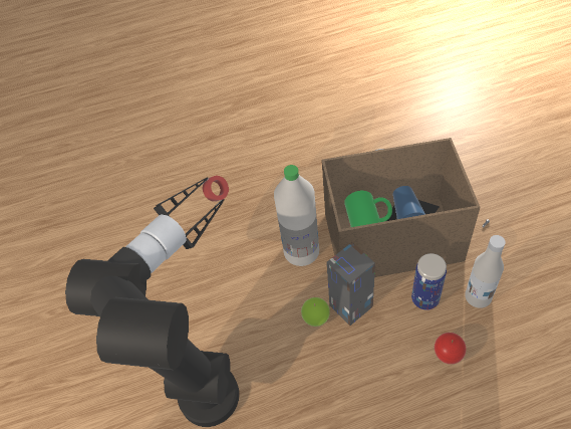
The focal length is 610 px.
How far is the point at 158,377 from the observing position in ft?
4.438

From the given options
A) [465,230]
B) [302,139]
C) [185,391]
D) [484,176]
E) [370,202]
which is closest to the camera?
[185,391]

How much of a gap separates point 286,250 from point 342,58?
74.5 centimetres

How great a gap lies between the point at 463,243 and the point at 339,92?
653 mm

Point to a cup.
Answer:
(406, 203)

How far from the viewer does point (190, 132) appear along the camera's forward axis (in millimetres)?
1772

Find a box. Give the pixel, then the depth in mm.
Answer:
(350, 283), 1224 mm

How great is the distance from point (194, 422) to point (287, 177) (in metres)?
0.536

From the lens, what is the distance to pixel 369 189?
148.9cm

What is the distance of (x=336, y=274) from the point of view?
1.250 meters

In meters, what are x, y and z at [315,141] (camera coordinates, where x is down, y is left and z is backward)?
(-0.205, -0.085, -1.708)

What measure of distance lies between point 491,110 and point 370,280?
2.404 feet

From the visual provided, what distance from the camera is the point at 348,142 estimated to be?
1695 millimetres

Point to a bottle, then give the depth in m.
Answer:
(486, 274), 1.262 m

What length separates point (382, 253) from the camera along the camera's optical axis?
4.468 ft

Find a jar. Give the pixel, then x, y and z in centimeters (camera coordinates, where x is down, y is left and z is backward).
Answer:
(429, 281), at (14.1, -30.0, -127.7)

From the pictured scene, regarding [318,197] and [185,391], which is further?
[318,197]

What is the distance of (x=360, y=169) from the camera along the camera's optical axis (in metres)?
1.421

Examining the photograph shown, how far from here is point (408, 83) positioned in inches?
71.12

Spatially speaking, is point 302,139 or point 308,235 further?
point 302,139

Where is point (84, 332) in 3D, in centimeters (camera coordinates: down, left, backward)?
(27.1, 46.4, -143.3)
